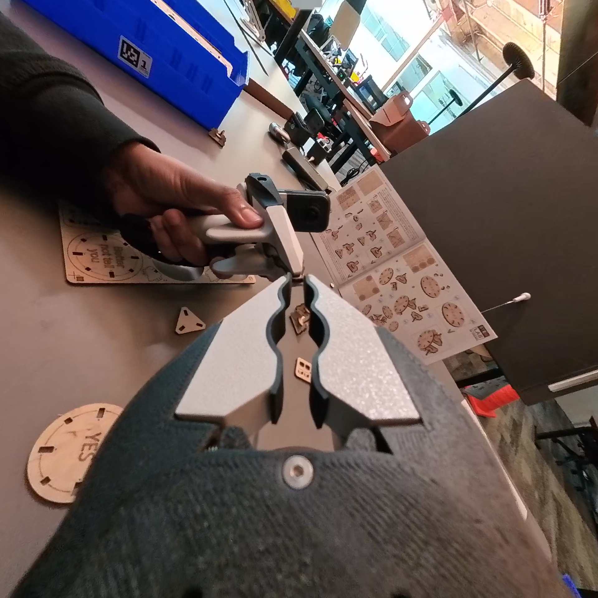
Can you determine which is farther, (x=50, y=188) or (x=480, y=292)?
(x=480, y=292)

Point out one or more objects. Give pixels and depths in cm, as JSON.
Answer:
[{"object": "grey table", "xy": [64, 339], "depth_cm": 17.7}, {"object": "wooden triangle", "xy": [189, 322], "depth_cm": 24.1}, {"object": "black panel", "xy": [501, 226], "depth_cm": 39.1}, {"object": "punched wooden sheet", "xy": [97, 258], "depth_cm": 21.6}, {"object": "instruction sheet", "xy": [404, 275], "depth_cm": 41.5}, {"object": "wooden disc", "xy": [64, 453], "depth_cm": 14.9}]

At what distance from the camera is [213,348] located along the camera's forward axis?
0.275 feet

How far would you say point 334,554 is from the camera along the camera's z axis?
0.040 metres

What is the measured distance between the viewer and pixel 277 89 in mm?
822

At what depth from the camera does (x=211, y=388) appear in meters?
0.071

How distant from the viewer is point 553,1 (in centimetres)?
348.0

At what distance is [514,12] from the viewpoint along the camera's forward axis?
4056mm

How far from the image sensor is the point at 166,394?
0.226 ft

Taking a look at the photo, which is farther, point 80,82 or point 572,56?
point 572,56

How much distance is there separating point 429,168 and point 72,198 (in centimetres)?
51.8

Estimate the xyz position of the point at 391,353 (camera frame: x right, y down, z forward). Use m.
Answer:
(0.031, 0.018, 0.083)

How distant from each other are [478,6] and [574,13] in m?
3.480

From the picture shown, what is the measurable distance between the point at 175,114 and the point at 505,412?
153.72 inches

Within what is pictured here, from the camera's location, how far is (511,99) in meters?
0.429

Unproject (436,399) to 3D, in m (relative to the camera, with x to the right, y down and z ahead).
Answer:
(0.037, 0.027, 0.068)

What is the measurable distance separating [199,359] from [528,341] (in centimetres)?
44.6

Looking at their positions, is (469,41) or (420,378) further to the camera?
(469,41)
